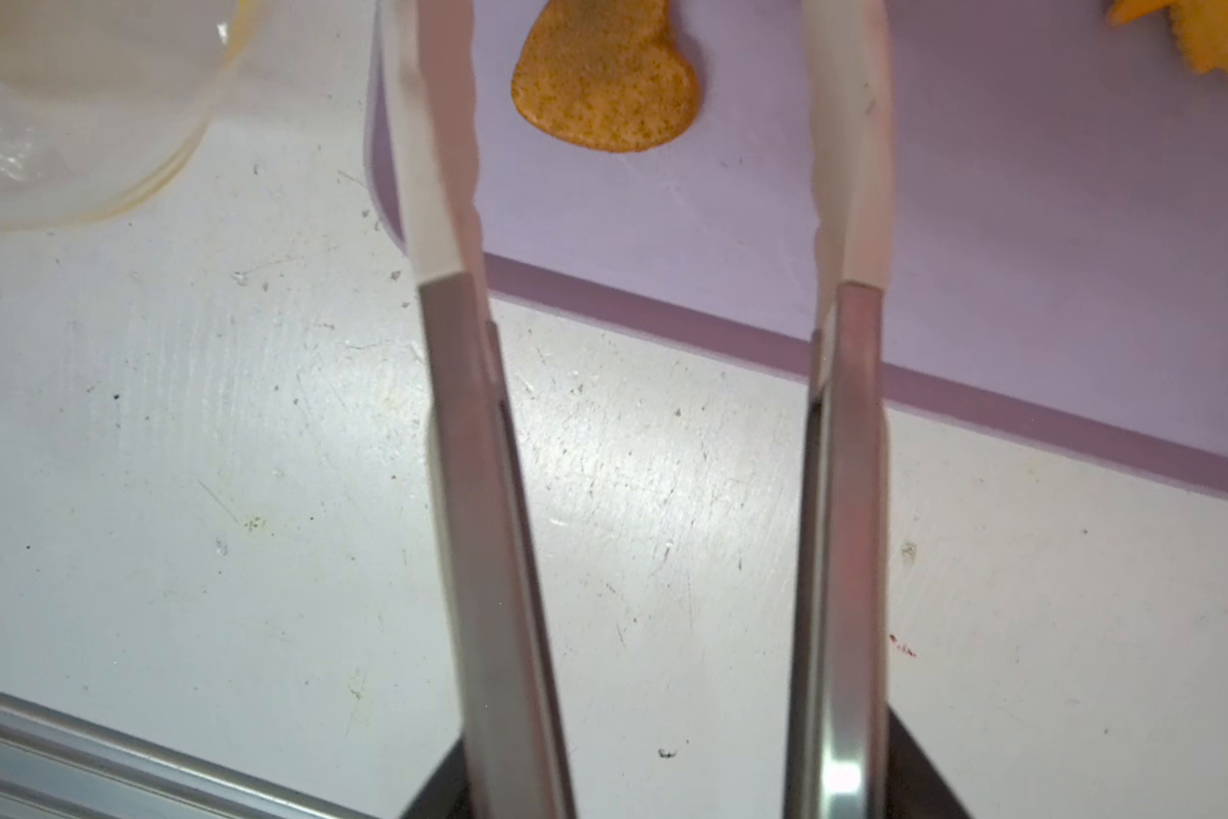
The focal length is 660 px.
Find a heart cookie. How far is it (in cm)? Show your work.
Position in the image: (606, 54)
Edges: (512, 92), (675, 35)
Apparent size = √((675 − 512)² + (92 − 35)²) = 173 px
True size ≈ 5.1 cm
Depth = focal length × true size / apparent size = 660 × 5.1 / 173 = 19.5 cm
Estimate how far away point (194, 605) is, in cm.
26.2
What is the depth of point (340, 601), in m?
0.257
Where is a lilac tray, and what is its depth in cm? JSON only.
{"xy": [1105, 339], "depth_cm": 20.9}
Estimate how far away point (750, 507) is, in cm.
23.4
